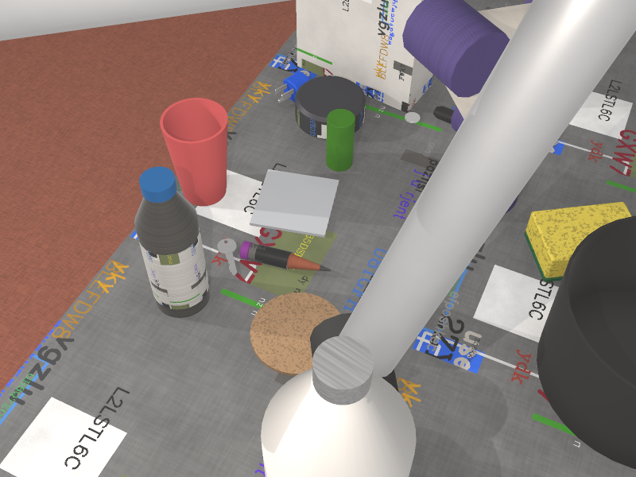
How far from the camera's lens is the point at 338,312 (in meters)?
0.762

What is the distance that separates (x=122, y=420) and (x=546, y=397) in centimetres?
38.7

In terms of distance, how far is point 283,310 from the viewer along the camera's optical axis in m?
0.762

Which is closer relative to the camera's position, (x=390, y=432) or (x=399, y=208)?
(x=390, y=432)

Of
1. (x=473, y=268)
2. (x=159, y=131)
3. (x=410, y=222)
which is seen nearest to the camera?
(x=410, y=222)

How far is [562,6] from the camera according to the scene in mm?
325

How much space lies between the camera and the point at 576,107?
35.8cm

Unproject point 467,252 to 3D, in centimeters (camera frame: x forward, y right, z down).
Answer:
(43.3, 8.4, 0.8)

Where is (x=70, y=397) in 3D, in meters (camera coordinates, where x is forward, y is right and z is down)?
(0.705, -0.227, 0.145)

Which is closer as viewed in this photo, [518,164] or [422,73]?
[518,164]

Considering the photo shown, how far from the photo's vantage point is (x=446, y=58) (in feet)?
2.082

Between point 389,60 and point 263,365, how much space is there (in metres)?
0.404

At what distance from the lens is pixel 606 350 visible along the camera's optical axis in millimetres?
736

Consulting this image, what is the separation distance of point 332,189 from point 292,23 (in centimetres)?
168.1

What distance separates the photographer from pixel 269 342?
739 mm

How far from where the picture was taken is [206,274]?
748 millimetres

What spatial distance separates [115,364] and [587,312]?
46.2cm
